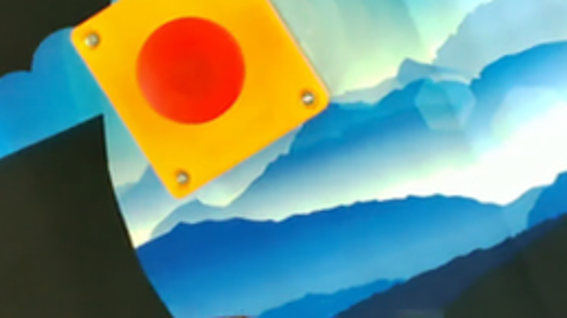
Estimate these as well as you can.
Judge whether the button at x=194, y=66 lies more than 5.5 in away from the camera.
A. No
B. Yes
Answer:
B
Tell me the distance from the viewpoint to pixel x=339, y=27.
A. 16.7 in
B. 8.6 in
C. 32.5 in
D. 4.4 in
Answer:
A
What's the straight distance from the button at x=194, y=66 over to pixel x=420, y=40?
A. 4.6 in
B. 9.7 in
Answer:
A
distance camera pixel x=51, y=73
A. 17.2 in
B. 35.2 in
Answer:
A
